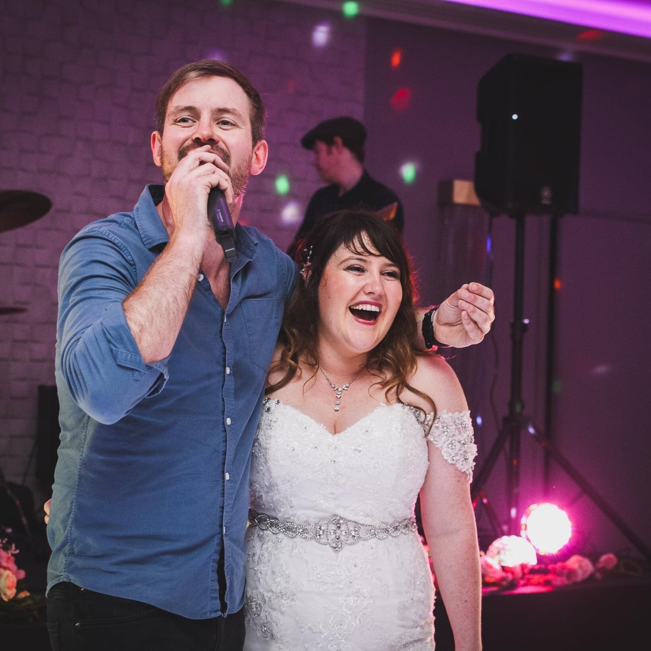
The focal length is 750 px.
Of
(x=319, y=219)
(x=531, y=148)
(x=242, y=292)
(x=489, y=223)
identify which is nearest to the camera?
(x=242, y=292)

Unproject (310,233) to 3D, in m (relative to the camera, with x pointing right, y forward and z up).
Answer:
(-0.04, 1.92, 0.24)

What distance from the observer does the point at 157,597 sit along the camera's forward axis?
133 centimetres

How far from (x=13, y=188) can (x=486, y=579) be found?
3211mm

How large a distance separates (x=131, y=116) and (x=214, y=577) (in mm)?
3524

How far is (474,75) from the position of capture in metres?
4.86

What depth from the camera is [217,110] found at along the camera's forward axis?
1.55m

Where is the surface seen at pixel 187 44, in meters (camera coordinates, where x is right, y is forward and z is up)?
(-0.81, 4.44, 1.66)

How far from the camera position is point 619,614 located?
311 centimetres

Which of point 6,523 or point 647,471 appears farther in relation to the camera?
point 647,471

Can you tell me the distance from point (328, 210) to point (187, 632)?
268 cm

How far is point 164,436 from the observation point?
138 centimetres

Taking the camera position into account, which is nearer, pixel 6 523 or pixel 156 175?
pixel 6 523

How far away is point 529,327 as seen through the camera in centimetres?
488

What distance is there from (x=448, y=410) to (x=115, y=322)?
97cm

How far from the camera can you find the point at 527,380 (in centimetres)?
489

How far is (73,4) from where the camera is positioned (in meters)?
4.26

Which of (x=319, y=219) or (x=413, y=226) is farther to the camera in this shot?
(x=413, y=226)

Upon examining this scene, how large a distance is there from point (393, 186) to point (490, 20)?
3.99ft

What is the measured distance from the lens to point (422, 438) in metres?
1.75

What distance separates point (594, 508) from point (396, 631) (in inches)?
143

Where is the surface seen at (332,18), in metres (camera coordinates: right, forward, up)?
(0.04, 4.66, 1.90)

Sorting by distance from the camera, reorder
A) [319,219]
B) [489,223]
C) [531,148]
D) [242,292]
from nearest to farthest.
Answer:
[242,292], [319,219], [531,148], [489,223]
